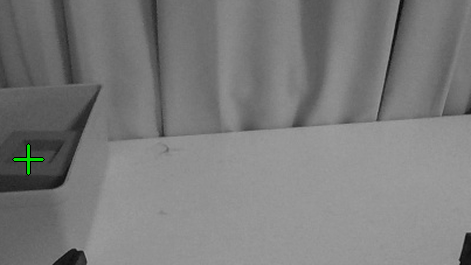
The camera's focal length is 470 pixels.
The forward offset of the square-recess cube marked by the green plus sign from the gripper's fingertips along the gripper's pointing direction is 34.4 cm.
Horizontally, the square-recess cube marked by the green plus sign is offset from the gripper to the left.
